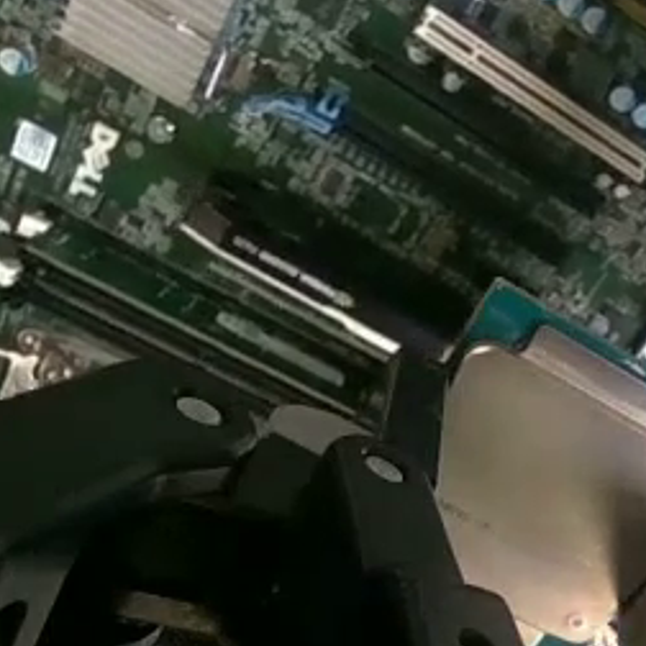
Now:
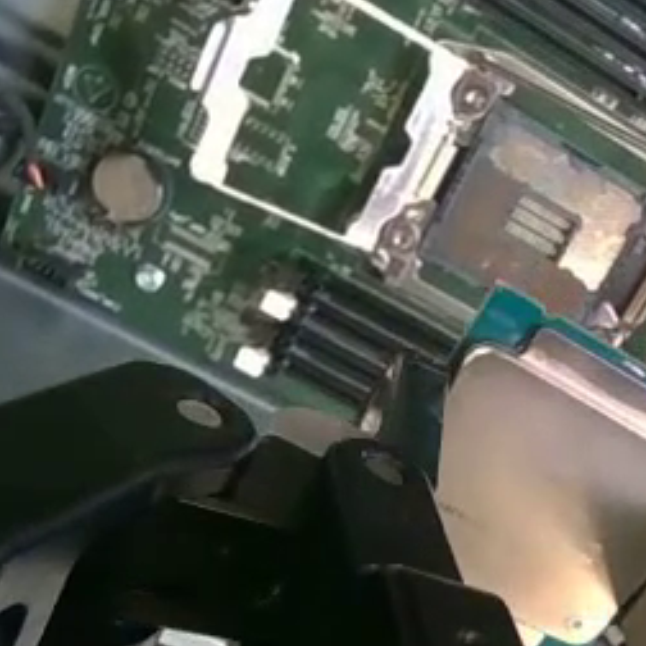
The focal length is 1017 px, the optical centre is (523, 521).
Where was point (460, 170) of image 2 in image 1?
hidden
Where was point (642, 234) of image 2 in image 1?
hidden
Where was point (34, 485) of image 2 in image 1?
on the gripper
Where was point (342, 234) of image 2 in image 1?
out of view
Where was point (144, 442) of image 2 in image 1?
on the gripper
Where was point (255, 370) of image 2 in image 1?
out of view
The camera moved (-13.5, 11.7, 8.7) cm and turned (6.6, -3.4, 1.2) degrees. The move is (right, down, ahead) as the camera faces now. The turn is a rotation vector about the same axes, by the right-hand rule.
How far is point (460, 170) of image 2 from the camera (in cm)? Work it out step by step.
In image 1: hidden, so can't triangulate
Depth by eye ≈ 30.5 cm
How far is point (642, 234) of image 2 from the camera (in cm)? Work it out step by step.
In image 1: hidden, so can't triangulate
Depth by eye ≈ 31.7 cm
